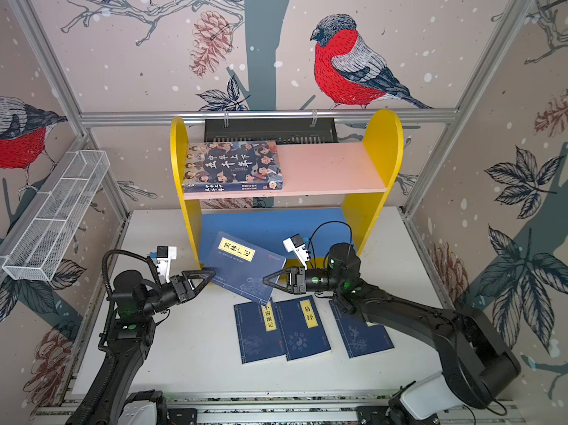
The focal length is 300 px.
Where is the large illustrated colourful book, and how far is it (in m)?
(219, 166), 0.730 m
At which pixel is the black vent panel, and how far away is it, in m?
(312, 132), 0.953 m
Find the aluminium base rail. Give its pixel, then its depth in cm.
(253, 420), 76.1 cm
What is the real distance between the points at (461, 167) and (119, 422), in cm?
117.6
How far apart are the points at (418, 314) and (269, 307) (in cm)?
48.1
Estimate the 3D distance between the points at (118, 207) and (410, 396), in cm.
114.4
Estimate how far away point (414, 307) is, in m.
0.548
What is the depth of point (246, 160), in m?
0.743
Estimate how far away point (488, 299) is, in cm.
83.8
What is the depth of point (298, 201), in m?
1.249
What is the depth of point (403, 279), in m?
1.021
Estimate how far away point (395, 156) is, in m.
0.667
